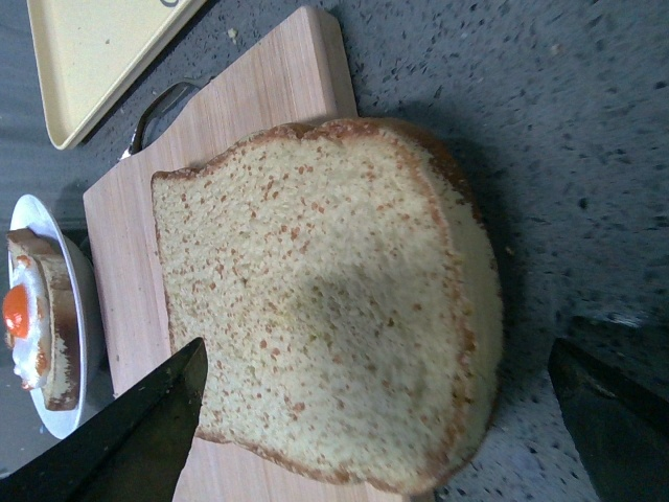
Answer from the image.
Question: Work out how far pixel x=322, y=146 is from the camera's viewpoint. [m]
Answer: The camera is 0.110 meters from pixel x=322, y=146.

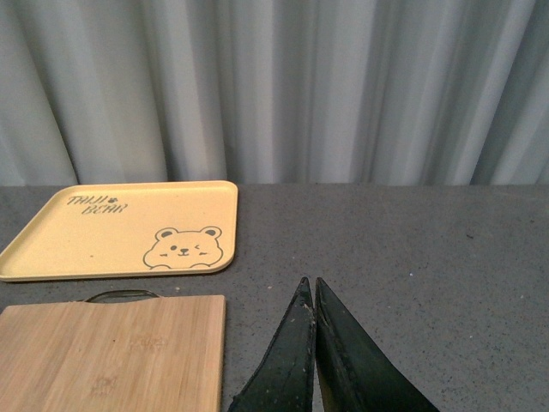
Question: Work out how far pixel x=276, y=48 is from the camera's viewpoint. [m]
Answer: The camera is 0.523 meters from pixel x=276, y=48.

